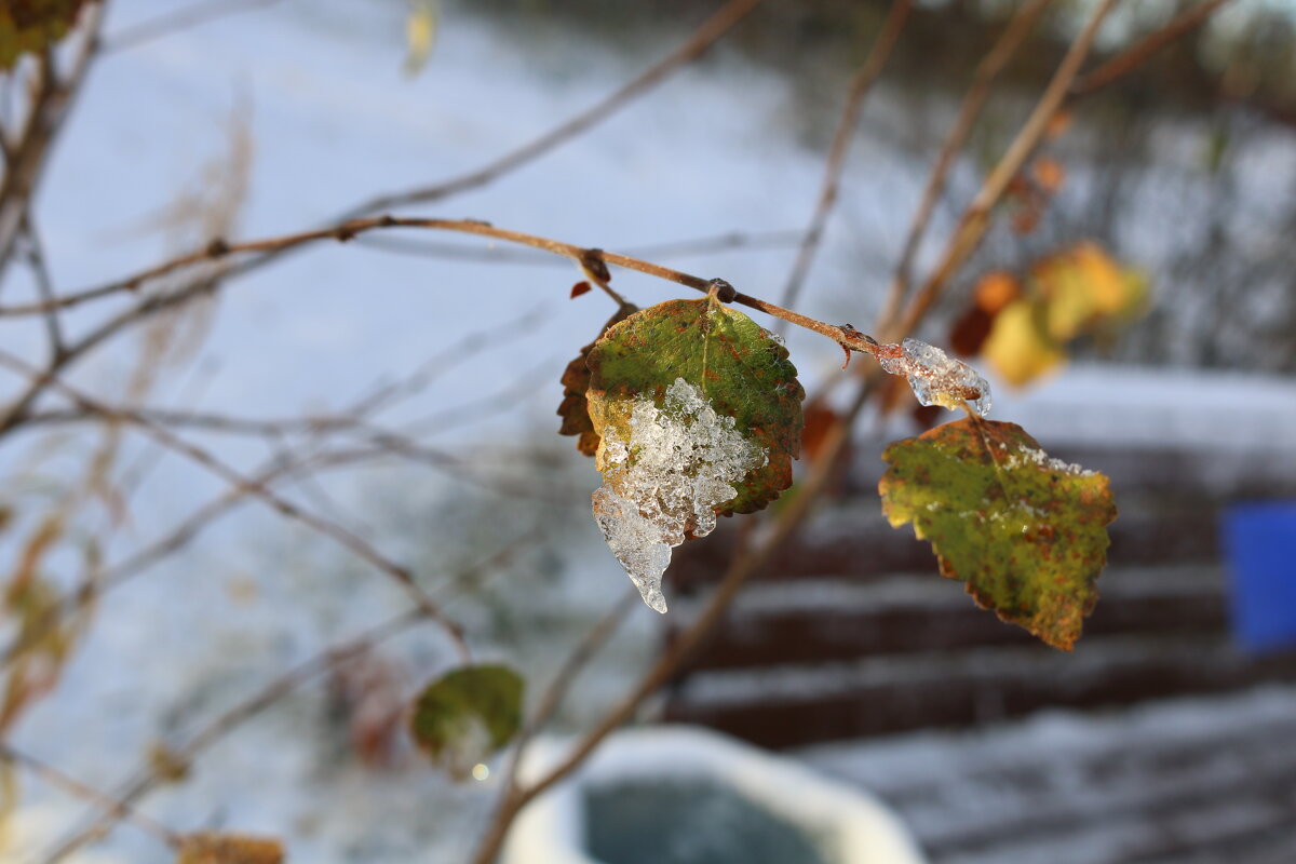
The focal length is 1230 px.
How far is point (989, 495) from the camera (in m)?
0.150
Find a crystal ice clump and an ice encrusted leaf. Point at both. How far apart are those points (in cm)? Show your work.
Crystal ice clump: pixel (666, 480), depth ≈ 13.9 cm
Ice encrusted leaf: pixel (686, 429), depth ≈ 14.0 cm
Difference in the image plane ≈ 0.6 cm
Depth difference = 14.0 − 13.9 = 0.1 cm
Distance = √(difference in the image plane² + depth difference²) = √(0.6² + 0.1²) = 0.6 cm
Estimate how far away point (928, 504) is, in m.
0.151
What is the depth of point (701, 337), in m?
0.143
